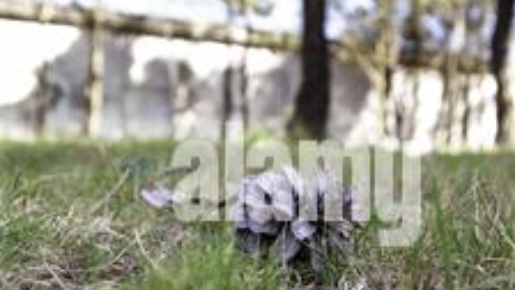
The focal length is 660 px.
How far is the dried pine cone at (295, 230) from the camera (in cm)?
95.1
